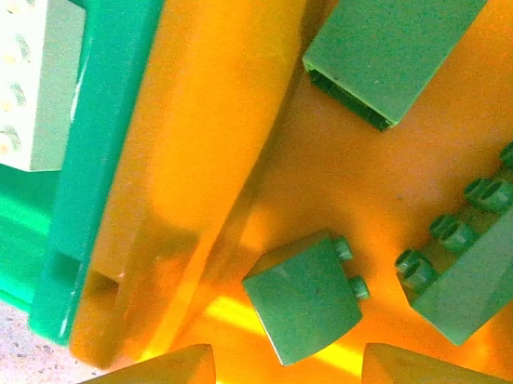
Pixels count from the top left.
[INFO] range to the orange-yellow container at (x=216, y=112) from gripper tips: 6.3 cm
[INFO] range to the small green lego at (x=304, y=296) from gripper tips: 2.5 cm
